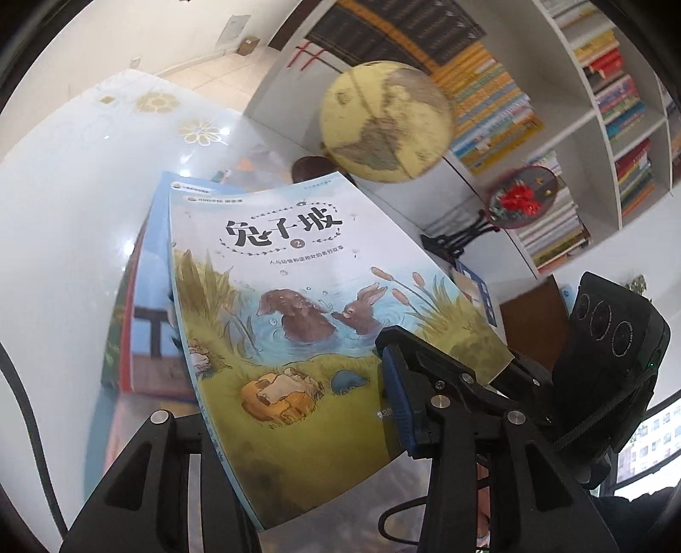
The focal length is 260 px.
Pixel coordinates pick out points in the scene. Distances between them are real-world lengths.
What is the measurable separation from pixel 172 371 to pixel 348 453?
0.138 meters

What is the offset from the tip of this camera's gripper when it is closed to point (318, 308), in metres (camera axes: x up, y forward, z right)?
(0.021, 0.009, -0.010)

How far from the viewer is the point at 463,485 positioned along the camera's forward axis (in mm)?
43

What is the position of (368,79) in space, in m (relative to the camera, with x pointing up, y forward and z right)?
(0.238, 0.236, 0.036)

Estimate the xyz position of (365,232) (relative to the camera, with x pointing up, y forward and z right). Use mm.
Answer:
(36, 185, 20)

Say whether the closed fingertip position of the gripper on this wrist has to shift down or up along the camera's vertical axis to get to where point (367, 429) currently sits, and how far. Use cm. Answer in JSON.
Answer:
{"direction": "down", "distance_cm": 2.9}

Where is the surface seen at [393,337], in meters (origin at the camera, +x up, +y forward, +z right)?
(-0.025, 0.121, 0.026)

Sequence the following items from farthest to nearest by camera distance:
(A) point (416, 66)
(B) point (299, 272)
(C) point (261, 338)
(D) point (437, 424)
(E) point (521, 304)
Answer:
1. (E) point (521, 304)
2. (A) point (416, 66)
3. (B) point (299, 272)
4. (C) point (261, 338)
5. (D) point (437, 424)

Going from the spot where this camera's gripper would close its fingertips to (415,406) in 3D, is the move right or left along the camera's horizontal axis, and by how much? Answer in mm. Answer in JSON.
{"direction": "right", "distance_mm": 26}

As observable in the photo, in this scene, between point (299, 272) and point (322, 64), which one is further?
point (322, 64)

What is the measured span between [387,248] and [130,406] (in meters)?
0.234

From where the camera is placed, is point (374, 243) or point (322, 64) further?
point (322, 64)

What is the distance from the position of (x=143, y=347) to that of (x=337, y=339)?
141 millimetres

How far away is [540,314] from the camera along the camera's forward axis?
0.706 metres

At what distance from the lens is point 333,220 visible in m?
0.192

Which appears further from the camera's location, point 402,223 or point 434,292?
point 402,223

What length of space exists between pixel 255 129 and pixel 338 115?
216mm

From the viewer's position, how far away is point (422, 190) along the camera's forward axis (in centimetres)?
53.3

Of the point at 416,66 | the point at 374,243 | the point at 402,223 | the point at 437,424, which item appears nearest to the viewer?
the point at 437,424

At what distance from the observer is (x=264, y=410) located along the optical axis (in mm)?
94

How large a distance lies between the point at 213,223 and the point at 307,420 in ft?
0.481

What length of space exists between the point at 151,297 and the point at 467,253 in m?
0.722

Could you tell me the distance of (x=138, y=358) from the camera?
0.459 ft

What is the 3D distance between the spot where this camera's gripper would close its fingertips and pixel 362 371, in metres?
0.017

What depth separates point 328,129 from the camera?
29.5cm

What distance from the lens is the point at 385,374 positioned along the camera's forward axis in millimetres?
107

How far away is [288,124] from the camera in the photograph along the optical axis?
42.3 cm
